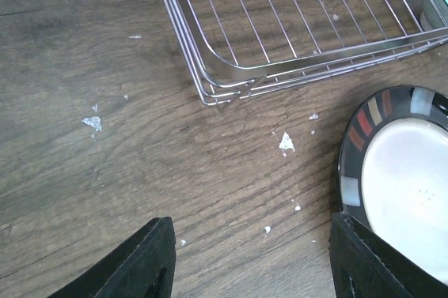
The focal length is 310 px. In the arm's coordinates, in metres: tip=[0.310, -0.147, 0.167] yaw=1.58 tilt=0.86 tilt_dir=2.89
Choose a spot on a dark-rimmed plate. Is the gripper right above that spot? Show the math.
Dark-rimmed plate: at (394, 103)
Where the gripper would land: (192, 243)
Gap right in the picture ≈ 0.189 m
Gap up in the picture ≈ 0.130 m
Picture right, in the arm's axes = (cos(yaw), sin(yaw)) = (cos(1.58), sin(1.58)) = (-0.009, 1.000)
Picture up, in the arm's axes = (-sin(yaw), cos(yaw)) = (-1.000, -0.009)
Move = gap right × picture right + gap up × picture up = 0.189 × (-0.009, 1.000) + 0.130 × (-1.000, -0.009) = (-0.132, 0.188) m
New position = tip + move = (0.310, -0.147) + (-0.132, 0.188) = (0.178, 0.041) m
Length of the move = √((-0.132)² + 0.188²) = 0.230 m
Lined up (within 0.02 m)? 0.230 ≥ 0.02, so no
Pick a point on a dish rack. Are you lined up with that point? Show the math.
Dish rack: at (275, 10)
Where the gripper would land: (192, 243)
Gap right in the picture ≈ 0.072 m
Gap up in the picture ≈ 0.236 m
Picture right, in the arm's axes = (cos(yaw), sin(yaw)) = (cos(1.58), sin(1.58)) = (-0.009, 1.000)
Picture up, in the arm's axes = (-sin(yaw), cos(yaw)) = (-1.000, -0.009)
Move = gap right × picture right + gap up × picture up = 0.072 × (-0.009, 1.000) + 0.236 × (-1.000, -0.009) = (-0.237, 0.070) m
New position = tip + move = (0.310, -0.147) + (-0.237, 0.070) = (0.073, -0.077) m
Length of the move = √((-0.237)² + 0.070²) = 0.247 m
Lined up (within 0.02 m)? 0.247 ≥ 0.02, so no
